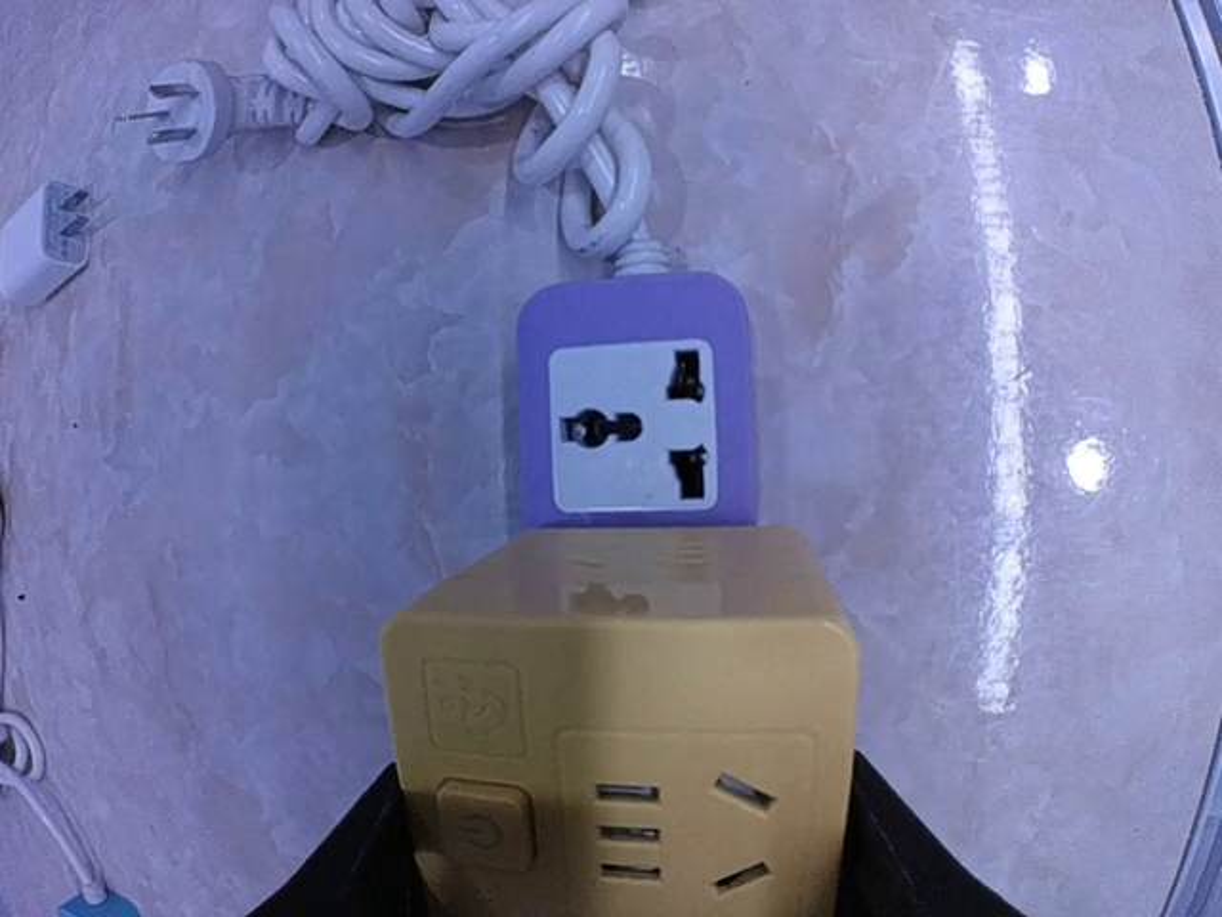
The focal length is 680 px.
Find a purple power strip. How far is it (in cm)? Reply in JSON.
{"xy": [587, 325], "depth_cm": 13.0}
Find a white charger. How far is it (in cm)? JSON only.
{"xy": [44, 239], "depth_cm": 19.7}
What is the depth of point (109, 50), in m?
0.20
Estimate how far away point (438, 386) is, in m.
0.17
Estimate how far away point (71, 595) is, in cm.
20.8
